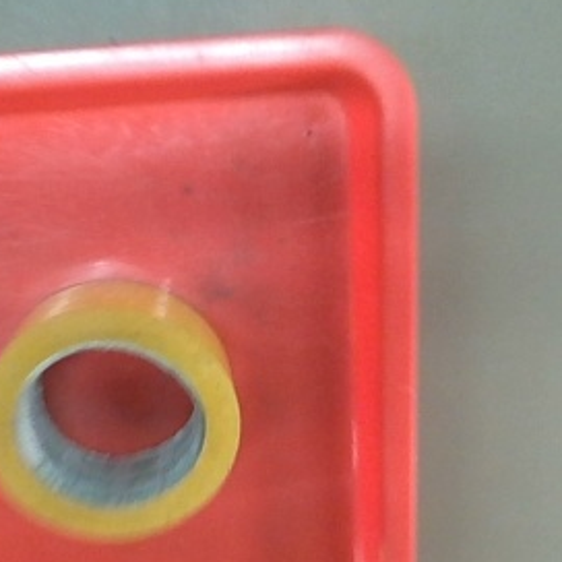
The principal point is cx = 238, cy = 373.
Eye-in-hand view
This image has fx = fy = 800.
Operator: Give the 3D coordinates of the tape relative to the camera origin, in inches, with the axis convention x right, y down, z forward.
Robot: -2.6, 2.2, 14.6
